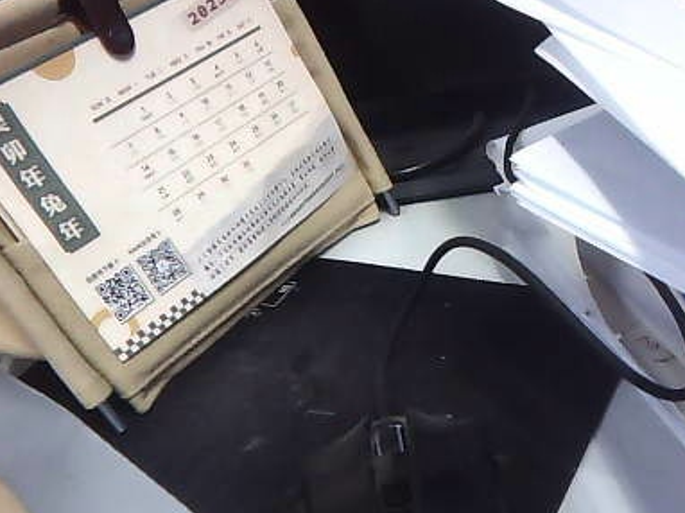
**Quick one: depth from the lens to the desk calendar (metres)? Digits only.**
0.339

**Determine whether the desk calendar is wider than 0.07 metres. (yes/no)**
Yes.

